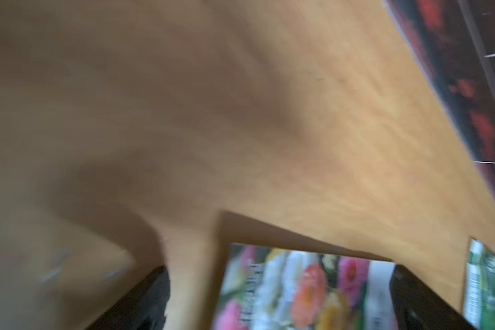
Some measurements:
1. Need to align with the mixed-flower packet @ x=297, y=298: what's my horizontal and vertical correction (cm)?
Right: 1.4 cm and down: 5.8 cm.
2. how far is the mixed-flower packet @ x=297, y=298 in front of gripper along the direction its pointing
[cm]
2.6 cm.
